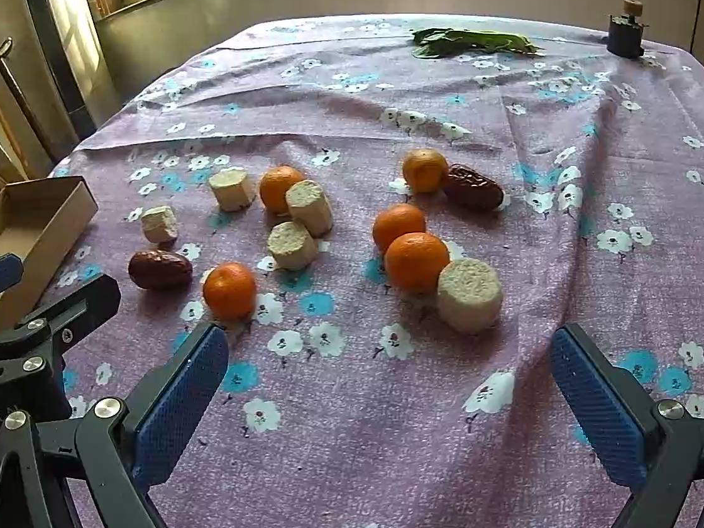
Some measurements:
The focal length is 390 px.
With columns numbered from the left edge, is the column shift that would bring the cardboard tray at (57, 220) to the centre positive or negative?
positive
If the tangerine at (229, 288) were pushed sideways until it fit snugly against the pale cut cylinder chunk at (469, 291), which way would it travel in the photo, right or left?
right
If the arm picks up objects in order from the right of the image to the left, which does it grab first, the pale cut cylinder chunk or the tangerine at (229, 288)?
the pale cut cylinder chunk
